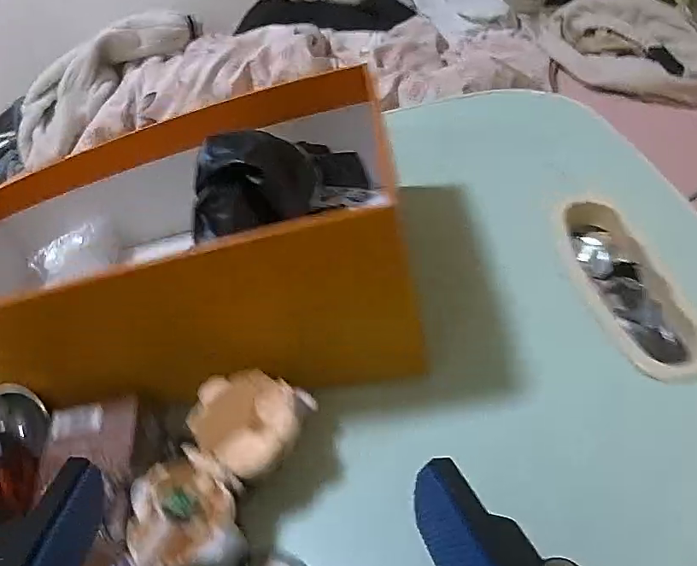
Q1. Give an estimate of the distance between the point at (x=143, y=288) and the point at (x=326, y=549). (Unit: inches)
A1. 3.5in

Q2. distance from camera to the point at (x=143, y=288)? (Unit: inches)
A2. 5.5in

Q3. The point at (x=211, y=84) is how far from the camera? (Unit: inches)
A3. 21.9in

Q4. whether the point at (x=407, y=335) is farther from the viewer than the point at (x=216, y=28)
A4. nope

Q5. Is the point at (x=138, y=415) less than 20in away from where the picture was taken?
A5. yep

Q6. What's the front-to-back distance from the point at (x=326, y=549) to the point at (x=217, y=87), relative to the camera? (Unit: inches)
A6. 16.7in

